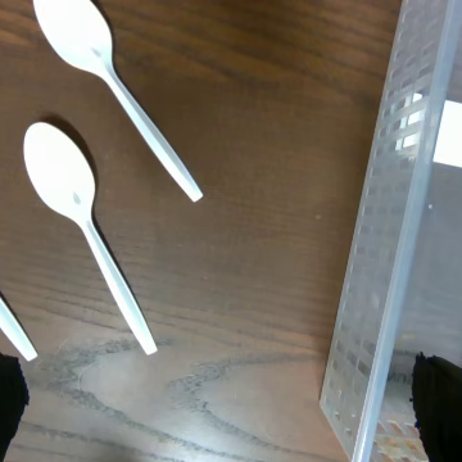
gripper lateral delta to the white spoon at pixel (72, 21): 0.089 meters left
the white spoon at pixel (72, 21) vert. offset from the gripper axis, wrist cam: 0.076 meters up
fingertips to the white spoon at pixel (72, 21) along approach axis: 0.224 meters
